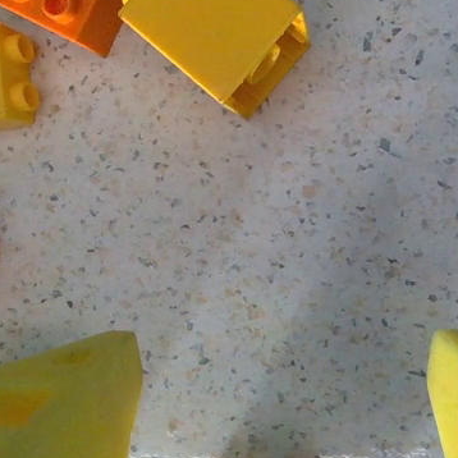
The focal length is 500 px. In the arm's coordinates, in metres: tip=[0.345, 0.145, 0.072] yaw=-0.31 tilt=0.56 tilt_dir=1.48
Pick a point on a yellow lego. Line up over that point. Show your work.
Yellow lego: pixel (216, 17)
Where the gripper would land: (309, 300)
Offset right in the image ≈ -0.019 m
Offset up in the image ≈ 0.077 m
Image right, in the arm's axes = (cos(yaw), sin(yaw)) = (cos(-0.31), sin(-0.31)) = (0.952, -0.305)
Image up, in the arm's axes = (-sin(yaw), cos(yaw)) = (0.305, 0.952)
Move = offset right × image right + offset up × image up = -0.019 × (0.952, -0.305) + 0.077 × (0.305, 0.952) = (0.005, 0.079) m
Target = tip + move = (0.345, 0.145) + (0.005, 0.079) = (0.350, 0.224) m
Distance to move = √(0.005² + 0.079²) = 0.079 m
Already lined up (within 0.02 m)? 0.079 ≥ 0.02, so no
